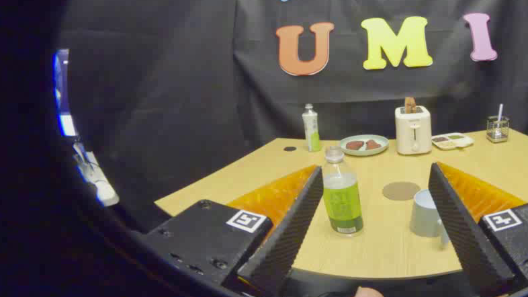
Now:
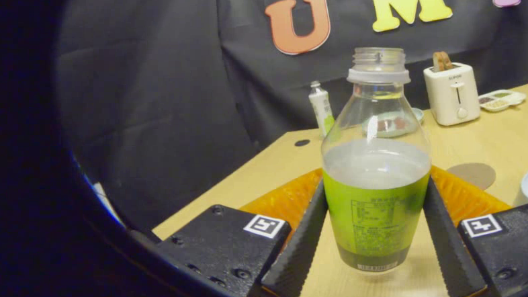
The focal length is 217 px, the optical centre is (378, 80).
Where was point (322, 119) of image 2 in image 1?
[309, 133]
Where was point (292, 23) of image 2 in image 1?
[297, 48]
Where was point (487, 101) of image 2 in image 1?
[441, 141]
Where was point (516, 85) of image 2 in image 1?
[473, 129]
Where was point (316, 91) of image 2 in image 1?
[309, 111]
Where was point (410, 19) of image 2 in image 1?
[395, 63]
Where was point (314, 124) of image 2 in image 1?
[301, 136]
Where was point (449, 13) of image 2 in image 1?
[430, 61]
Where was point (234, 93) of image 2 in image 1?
[236, 97]
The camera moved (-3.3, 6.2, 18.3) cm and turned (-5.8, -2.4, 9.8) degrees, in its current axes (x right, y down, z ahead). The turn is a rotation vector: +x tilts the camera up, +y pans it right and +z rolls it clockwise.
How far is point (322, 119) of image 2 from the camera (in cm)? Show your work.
Same point in image 1: (309, 133)
Lens distortion: too large to triangulate
Depth by eye ≈ 63.5 cm
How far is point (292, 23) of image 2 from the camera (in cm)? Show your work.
Same point in image 1: (297, 48)
Lens distortion: too large to triangulate
Depth by eye ≈ 86.1 cm
